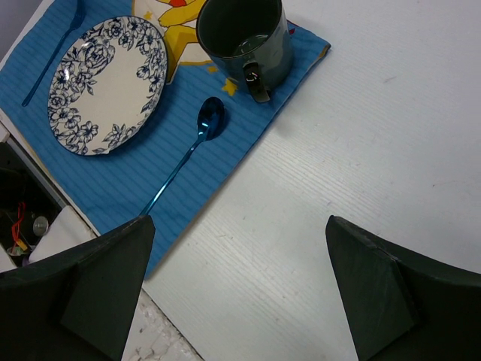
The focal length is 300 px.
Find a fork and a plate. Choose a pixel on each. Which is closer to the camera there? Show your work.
Fork: pixel (79, 16), depth: about 49.5 cm
Plate: pixel (109, 78), depth: about 43.6 cm
Comparison: 43.6 < 49.5
Closer to the camera: plate
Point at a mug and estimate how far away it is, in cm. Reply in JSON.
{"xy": [243, 34], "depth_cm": 35.7}
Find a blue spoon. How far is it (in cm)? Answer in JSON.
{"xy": [211, 123], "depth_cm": 34.7}
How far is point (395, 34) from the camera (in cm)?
31.8
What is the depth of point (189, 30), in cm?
41.0
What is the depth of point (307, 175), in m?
0.318
